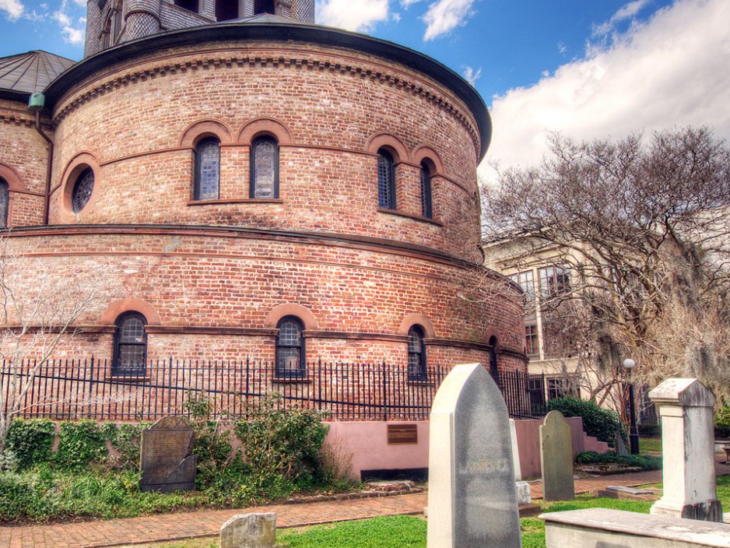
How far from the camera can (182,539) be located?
785 centimetres

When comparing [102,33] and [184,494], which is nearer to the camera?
[184,494]

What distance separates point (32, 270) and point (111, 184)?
13.4 ft

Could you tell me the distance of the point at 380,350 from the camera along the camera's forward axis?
14.7 metres

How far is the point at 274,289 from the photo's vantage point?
13778mm

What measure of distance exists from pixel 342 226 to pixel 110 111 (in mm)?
6879

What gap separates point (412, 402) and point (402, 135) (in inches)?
273

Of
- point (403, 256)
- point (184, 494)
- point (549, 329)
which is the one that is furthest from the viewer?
point (549, 329)

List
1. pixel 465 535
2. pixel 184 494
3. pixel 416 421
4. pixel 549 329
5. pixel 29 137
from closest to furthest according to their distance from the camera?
1. pixel 465 535
2. pixel 184 494
3. pixel 416 421
4. pixel 29 137
5. pixel 549 329

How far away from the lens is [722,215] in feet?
50.9

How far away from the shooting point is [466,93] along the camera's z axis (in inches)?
771

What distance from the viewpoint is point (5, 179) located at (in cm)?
1820

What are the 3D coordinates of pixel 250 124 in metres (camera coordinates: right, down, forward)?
(-2.78, -3.63, 15.80)

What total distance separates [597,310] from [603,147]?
3969 mm

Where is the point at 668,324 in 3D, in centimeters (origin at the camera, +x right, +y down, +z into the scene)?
(594, 99, 1426)

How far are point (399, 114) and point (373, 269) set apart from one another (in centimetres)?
468

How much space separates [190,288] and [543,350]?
54.5ft

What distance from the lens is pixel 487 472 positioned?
575cm

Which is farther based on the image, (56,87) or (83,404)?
(56,87)

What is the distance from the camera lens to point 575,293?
16.4 meters

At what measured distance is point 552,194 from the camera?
16.3 metres

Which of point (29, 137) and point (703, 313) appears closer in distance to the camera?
point (703, 313)

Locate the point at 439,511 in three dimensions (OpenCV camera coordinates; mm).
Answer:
(571, 1897, 5550)
